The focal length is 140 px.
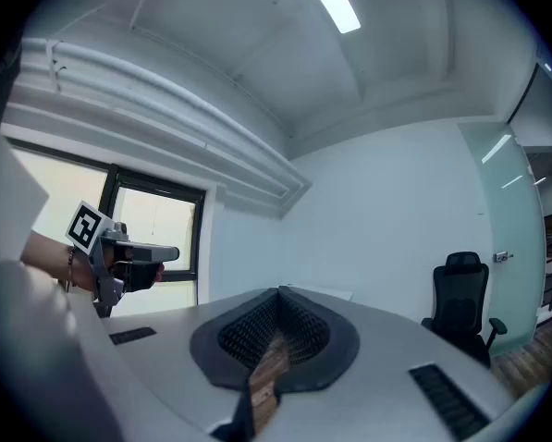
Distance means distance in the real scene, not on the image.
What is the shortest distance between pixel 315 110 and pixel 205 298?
2861 millimetres

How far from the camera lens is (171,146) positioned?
3.176ft

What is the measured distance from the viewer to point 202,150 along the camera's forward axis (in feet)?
3.645

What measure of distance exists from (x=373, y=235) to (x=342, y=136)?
1402mm

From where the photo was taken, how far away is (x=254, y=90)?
145.0 centimetres

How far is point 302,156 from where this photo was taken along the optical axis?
190.3cm

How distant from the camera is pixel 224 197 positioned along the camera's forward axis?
1.308 meters

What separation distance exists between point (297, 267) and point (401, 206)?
135.6 cm

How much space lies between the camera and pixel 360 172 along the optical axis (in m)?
1.357

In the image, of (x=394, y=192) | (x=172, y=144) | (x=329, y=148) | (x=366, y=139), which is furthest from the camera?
(x=329, y=148)

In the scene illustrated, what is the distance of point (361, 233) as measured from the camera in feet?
4.207

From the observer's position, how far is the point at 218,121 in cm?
78.5

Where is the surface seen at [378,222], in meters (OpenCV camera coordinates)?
(1.014, 0.017, 1.188)

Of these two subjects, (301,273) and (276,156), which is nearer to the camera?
(276,156)

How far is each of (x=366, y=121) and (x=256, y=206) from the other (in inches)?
74.61

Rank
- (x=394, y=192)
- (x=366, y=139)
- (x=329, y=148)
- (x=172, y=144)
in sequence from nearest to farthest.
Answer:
(x=172, y=144)
(x=394, y=192)
(x=366, y=139)
(x=329, y=148)

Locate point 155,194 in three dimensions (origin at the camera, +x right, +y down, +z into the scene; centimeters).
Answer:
(-109.7, -23.5, 104.6)

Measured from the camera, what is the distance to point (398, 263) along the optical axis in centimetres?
100.9

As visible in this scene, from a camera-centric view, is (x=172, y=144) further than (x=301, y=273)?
No

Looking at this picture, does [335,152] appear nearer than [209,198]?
No

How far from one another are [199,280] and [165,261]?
1278 mm

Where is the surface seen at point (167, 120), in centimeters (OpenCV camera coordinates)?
(-78.0, -70.9, 72.5)

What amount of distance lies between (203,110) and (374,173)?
1627 mm
